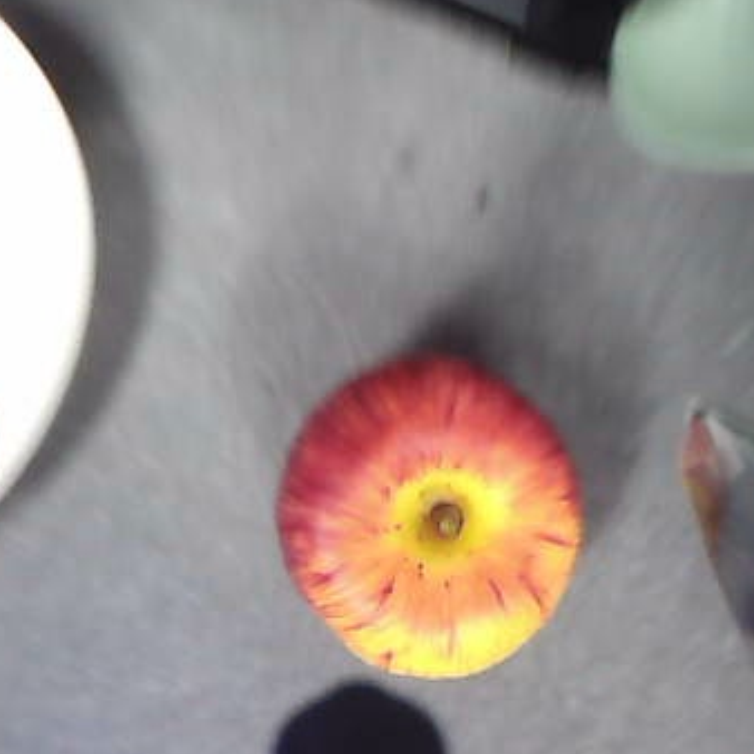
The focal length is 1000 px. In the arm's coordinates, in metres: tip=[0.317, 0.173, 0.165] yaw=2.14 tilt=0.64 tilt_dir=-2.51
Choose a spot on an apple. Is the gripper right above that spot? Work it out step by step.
Apple: at (431, 516)
Where the gripper would land: (356, 459)
Gap right in the image ≈ 0.016 m
Gap up in the image ≈ -0.012 m
Image right, in the arm's axes = (cos(yaw), sin(yaw)) = (cos(2.14), sin(2.14)) = (-0.539, 0.842)
Image up, in the arm's axes = (-sin(yaw), cos(yaw)) = (-0.842, -0.539)
Move = gap right × image right + gap up × image up = 0.016 × (-0.539, 0.842) + (-0.012) × (-0.842, -0.539) = (0.001, 0.020) m
New position = tip + move = (0.317, 0.173) + (0.001, 0.020) = (0.318, 0.193) m
Distance to move = √(0.001² + 0.020²) = 0.02002 m
Lined up (within 0.02 m)? 0.02002 ≥ 0.02, so no
